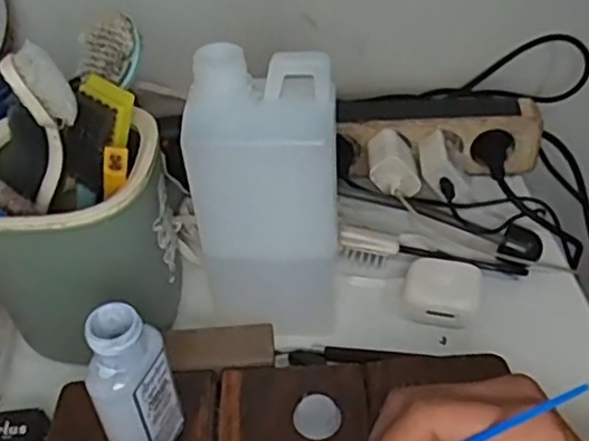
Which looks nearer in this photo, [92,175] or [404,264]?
[92,175]

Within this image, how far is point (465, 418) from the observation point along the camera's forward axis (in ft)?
0.954

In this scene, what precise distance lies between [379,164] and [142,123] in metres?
0.202

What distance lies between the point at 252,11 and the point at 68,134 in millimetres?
296

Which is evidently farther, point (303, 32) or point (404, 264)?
point (303, 32)

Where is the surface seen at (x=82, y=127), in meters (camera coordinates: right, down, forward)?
(-0.129, -0.056, 0.428)

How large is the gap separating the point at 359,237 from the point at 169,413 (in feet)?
0.725

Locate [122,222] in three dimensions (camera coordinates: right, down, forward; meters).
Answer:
(-0.100, 0.001, 0.409)

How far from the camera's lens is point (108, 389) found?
345mm

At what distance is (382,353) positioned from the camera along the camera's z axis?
488mm

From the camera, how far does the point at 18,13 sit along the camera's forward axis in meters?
0.637

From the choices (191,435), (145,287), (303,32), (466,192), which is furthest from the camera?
(303,32)

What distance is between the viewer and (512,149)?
2.008ft

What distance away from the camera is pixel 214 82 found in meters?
0.389

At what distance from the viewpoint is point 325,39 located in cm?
69.9

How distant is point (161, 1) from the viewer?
66.1 cm

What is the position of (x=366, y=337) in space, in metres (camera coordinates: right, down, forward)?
(0.052, 0.085, 0.508)

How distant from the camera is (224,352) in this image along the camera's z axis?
0.456 meters

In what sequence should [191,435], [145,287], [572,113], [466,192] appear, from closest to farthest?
[191,435], [145,287], [466,192], [572,113]

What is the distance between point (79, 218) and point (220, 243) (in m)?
0.089

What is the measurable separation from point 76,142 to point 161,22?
27.5cm

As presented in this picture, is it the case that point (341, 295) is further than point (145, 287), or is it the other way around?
point (341, 295)

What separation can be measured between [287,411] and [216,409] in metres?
0.045
